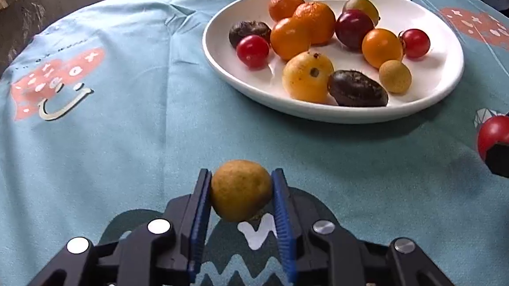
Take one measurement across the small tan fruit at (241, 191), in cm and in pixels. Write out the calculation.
Real size: about 2.7 cm
Opposite edges: (241, 159), (241, 221)
Size in the image = 221 - 159 = 62 px
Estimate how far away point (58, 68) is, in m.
0.307
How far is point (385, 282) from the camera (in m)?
0.059
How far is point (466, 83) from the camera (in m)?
0.186
